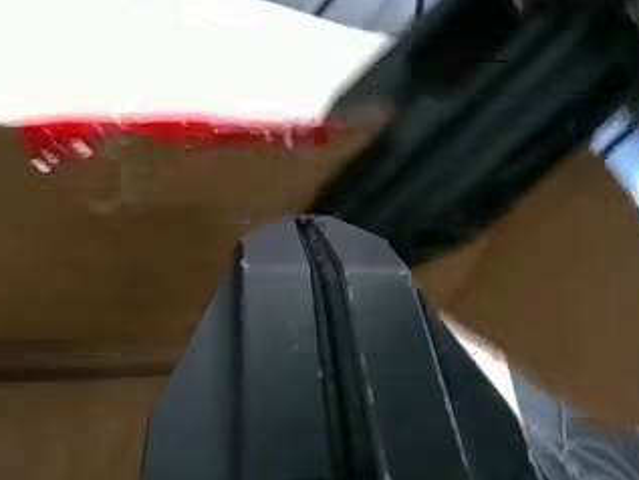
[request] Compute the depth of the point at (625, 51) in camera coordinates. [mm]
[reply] Estimated at 122 mm.
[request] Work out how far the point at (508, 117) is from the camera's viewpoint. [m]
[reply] Around 0.13 m.
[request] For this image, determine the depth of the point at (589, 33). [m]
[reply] I'd estimate 0.12 m.
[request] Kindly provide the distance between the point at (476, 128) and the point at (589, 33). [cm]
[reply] Looks like 2 cm.
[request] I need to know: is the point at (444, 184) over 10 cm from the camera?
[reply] yes
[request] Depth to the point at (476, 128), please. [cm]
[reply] Depth: 13 cm.
